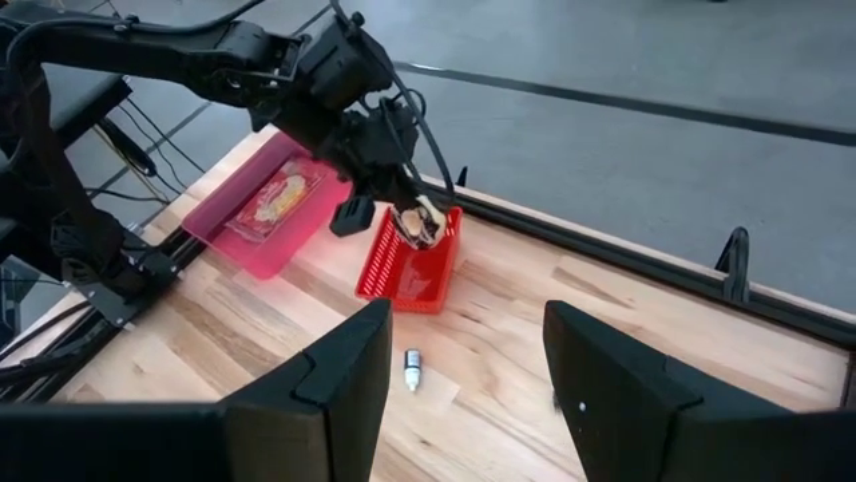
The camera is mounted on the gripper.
side offset the donut @ (x=425, y=224) = 15 millimetres left
the donut @ (x=425, y=224) distance to camera = 552 millimetres
